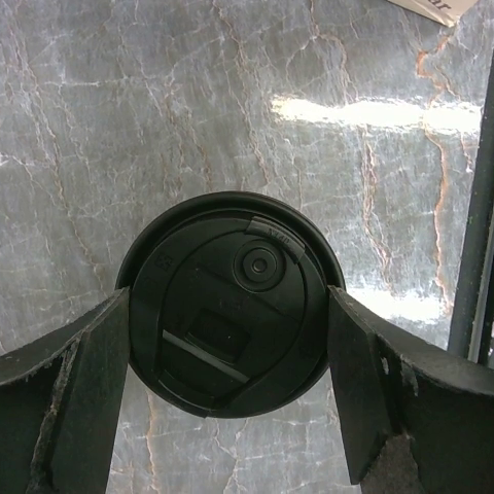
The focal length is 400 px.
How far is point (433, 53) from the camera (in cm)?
22.7
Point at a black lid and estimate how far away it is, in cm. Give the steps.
Position in the image: (227, 275)
Endpoints: (214, 193), (253, 414)
Span in the image = √((253 − 214)² + (414 − 193)²) = 224 px
Real span ≈ 8.3 cm
Depth = focal length × real span ÷ span in the image = 400 × 8.3 ÷ 224 = 14.8 cm
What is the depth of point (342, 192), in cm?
23.8
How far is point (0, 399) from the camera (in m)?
0.06
